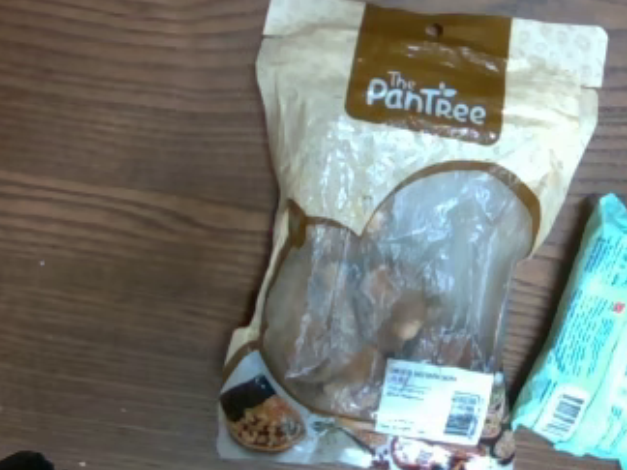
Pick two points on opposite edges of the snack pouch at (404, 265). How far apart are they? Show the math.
Actual size ≈ 21.4 cm
Edges: (379, 467), (436, 16)
Size in the image = √((436 − 379)² + (467 − 16)²) = 455 px
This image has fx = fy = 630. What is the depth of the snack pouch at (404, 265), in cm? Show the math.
Depth = focal length × actual size ÷ size in the image = 630 × 21.4 ÷ 455 = 29.6 cm
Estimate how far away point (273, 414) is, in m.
0.296
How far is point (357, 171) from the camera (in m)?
0.276
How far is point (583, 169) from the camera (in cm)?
31.3
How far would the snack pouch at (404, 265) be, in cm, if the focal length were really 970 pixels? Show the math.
Depth = focal length × actual size ÷ size in the image = 970 × 21.4 ÷ 455 = 45.6 cm
